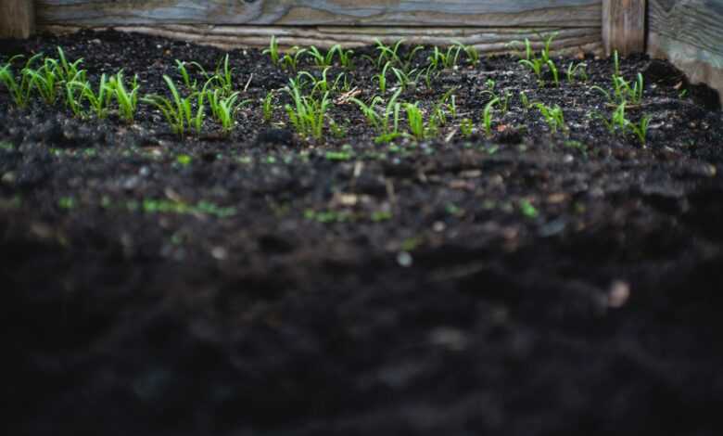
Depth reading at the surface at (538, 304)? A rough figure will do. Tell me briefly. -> 83 centimeters.
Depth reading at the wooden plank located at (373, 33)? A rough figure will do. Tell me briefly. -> 154 centimeters.
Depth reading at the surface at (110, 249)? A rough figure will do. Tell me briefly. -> 87 centimeters.
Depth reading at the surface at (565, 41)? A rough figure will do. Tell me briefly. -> 150 centimeters.
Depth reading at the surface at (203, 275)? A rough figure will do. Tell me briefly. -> 85 centimeters.
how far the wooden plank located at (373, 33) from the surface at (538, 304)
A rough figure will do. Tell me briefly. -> Approximately 79 centimeters.
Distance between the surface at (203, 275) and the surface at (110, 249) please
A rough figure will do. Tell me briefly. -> approx 8 centimeters
